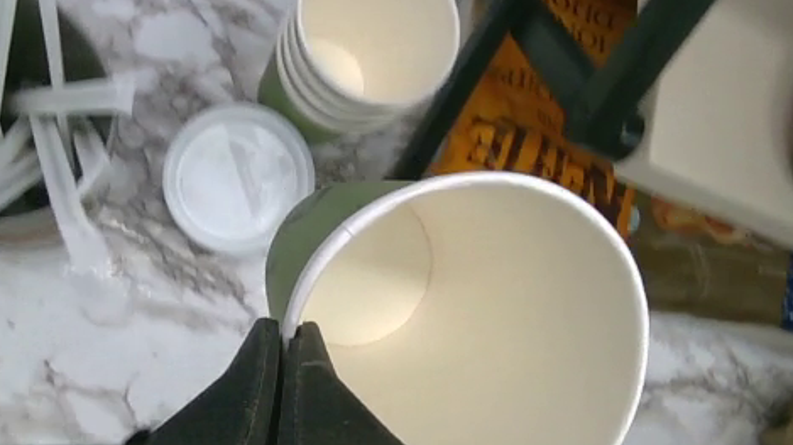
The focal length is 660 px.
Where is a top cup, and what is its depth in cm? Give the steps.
Pixel: (374, 16)
Endpoints: (296, 8), (459, 32)
Size in the image = sqrt((459 - 296)**2 + (32 - 8)**2) = 165 px
Real size ~ 8.6 cm
Distance from the camera = focal length * real size / size in the image = 660 * 8.6 / 165 = 34.4 cm
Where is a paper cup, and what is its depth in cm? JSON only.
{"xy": [475, 302], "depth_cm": 20.7}
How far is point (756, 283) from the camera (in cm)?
53.3
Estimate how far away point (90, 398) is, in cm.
42.4
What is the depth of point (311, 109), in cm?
37.0
